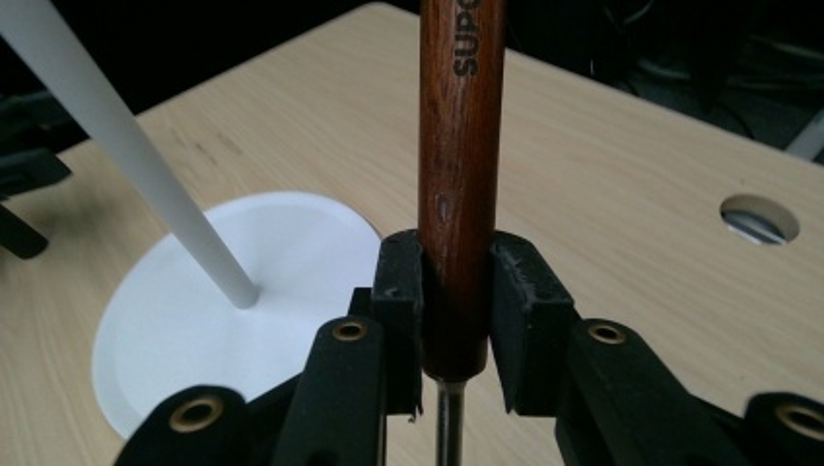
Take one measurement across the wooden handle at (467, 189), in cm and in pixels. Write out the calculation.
Actual size ~ 1.7 cm
Edge pixels: (418, 189), (496, 190)
Apparent size = sqrt((496 - 418)**2 + (190 - 189)**2) = 78 px
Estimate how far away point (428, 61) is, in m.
0.084
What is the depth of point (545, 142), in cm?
38.4
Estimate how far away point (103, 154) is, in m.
0.452
